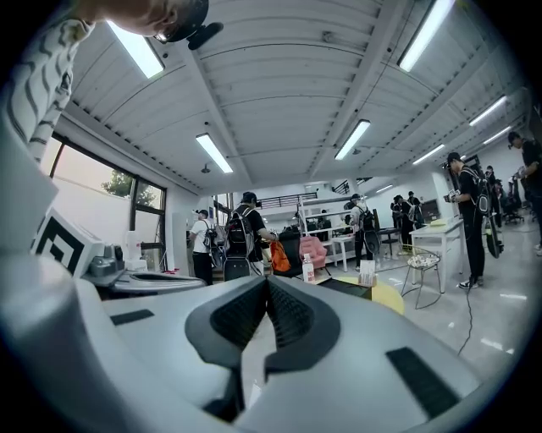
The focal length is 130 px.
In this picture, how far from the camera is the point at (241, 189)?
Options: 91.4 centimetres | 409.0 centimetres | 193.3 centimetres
409.0 centimetres
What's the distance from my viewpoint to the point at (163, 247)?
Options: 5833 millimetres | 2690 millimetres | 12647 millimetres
2690 millimetres
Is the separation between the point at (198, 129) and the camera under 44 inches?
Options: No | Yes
No
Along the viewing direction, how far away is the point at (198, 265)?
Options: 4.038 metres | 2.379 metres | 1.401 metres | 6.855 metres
2.379 metres
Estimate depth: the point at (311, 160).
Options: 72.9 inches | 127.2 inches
127.2 inches
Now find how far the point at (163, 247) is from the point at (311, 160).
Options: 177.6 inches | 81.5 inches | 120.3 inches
177.6 inches
